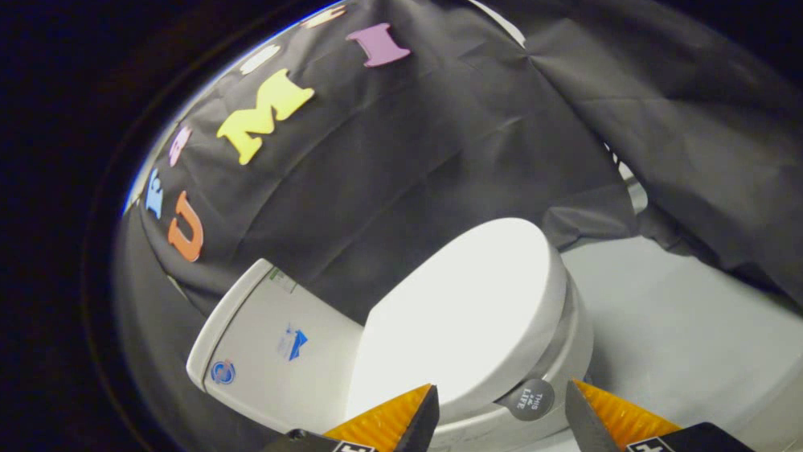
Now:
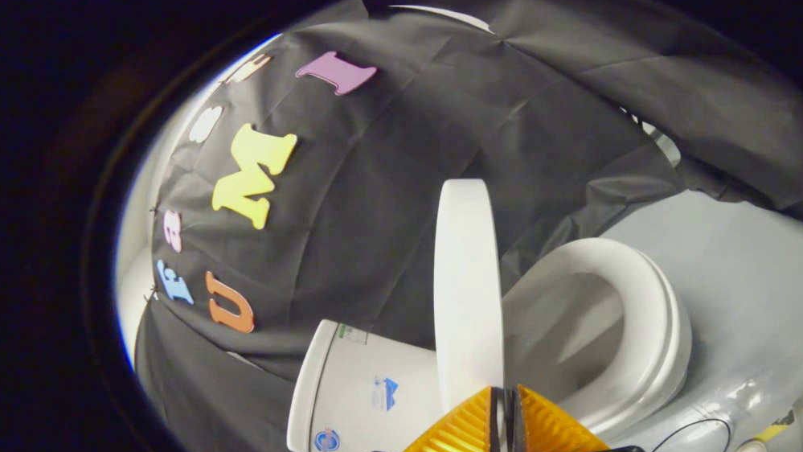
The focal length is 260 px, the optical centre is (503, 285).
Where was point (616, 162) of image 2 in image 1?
[582, 194]
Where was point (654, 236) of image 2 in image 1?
[594, 273]
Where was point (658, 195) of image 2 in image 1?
[611, 235]
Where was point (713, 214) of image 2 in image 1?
[657, 263]
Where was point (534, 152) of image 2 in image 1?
[509, 166]
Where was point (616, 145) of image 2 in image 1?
[587, 178]
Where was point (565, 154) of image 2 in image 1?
[537, 175]
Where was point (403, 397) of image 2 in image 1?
[309, 354]
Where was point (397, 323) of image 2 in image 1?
[330, 290]
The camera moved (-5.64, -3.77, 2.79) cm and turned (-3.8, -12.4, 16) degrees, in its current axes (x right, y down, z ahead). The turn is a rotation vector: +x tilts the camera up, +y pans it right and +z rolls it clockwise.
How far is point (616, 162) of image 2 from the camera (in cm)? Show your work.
Match in image 1: (582, 194)
Lens distortion: too large to triangulate
Estimated depth ≈ 77.6 cm
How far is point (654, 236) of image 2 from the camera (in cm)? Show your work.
Match in image 1: (594, 273)
Lens distortion: too large to triangulate
Estimated depth ≈ 72.8 cm
